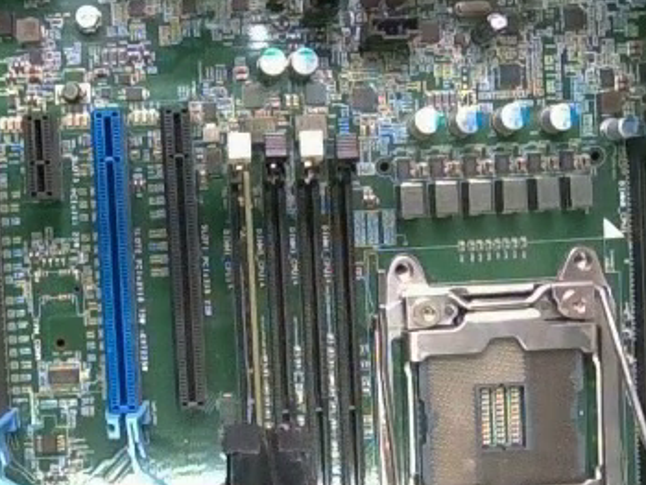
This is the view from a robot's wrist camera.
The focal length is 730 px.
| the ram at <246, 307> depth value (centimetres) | 22.5 |
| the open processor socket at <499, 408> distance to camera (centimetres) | 23.7 |
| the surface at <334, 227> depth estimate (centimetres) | 22.7 |
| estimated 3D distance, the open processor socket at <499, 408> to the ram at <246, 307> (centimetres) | 8.5 |
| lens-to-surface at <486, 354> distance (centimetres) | 23.4 |
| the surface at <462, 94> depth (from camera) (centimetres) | 23.2 |
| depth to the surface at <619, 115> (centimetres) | 24.0 |
